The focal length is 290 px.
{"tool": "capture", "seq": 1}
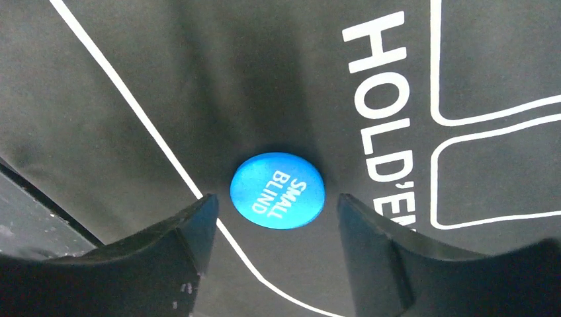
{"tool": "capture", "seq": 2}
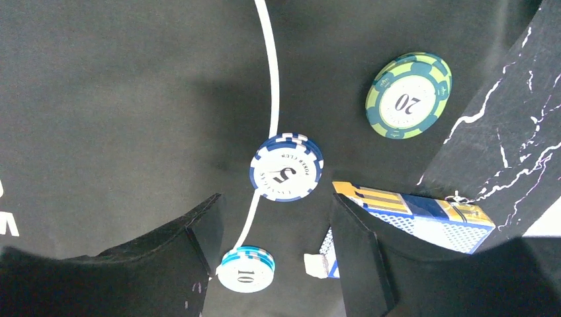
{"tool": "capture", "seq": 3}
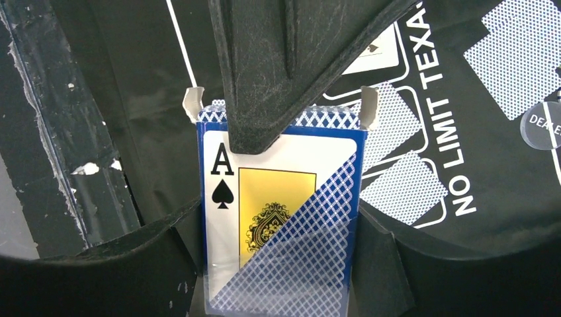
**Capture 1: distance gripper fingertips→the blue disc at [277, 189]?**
Approximately 5 millimeters

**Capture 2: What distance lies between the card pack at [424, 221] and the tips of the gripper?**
Approximately 91 millimeters

